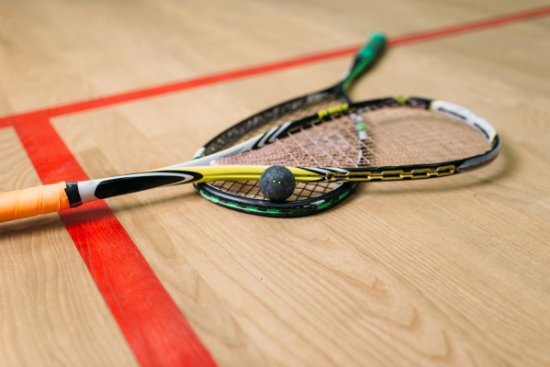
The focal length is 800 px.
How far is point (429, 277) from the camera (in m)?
0.884
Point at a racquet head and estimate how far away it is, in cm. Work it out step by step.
Position in the image: (371, 144)
Opposite edges: (211, 163), (495, 133)
Size in the image = sqrt((495 - 211)^2 + (163 - 133)^2) = 286 px
Physical size: about 38.9 cm
Depth = focal length * physical size / size in the image = 800 * 38.9 / 286 = 108.8 cm
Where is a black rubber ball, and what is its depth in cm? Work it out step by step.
Position in the image: (277, 183)
Opposite edges: (271, 200), (283, 166)
Size in the image = sqrt((283 - 271)^2 + (200 - 166)^2) = 36 px
Physical size: about 4.2 cm
Depth = focal length * physical size / size in the image = 800 * 4.2 / 36 = 93.3 cm
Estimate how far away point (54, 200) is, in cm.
91.8
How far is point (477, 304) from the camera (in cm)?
85.2
